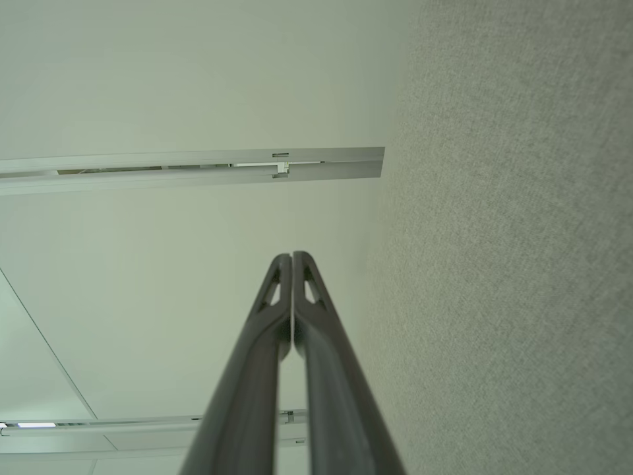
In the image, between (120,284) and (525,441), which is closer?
(525,441)

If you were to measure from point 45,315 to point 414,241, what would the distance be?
112.2 centimetres

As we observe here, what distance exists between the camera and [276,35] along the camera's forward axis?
582 mm

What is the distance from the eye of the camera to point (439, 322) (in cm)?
26.4

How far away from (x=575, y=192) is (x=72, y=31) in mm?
759

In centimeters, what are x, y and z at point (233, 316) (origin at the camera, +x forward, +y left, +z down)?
(98.1, 25.5, 24.4)

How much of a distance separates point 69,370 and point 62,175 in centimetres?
78.9

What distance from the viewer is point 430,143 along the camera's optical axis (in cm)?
27.2

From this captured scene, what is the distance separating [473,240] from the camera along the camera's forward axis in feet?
0.719

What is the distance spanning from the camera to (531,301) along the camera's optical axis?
17.5 centimetres

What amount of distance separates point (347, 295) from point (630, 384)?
0.858 m

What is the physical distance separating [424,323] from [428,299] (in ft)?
0.078

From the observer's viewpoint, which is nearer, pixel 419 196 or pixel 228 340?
pixel 419 196

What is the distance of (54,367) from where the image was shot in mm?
1053

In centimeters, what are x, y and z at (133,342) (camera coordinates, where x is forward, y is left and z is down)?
(100.7, 59.8, 34.5)

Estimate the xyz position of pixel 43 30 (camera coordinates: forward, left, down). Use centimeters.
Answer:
(52.0, 49.3, -37.9)

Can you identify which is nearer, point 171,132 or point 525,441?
point 525,441

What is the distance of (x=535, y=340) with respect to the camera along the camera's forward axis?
173mm

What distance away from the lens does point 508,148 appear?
18.6 cm

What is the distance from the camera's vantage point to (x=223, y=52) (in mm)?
583

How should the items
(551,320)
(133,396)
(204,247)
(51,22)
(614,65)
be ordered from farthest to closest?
(133,396) > (204,247) > (51,22) > (551,320) > (614,65)

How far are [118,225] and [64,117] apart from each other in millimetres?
273

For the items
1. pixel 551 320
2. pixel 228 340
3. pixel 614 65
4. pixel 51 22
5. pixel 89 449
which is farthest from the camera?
pixel 89 449
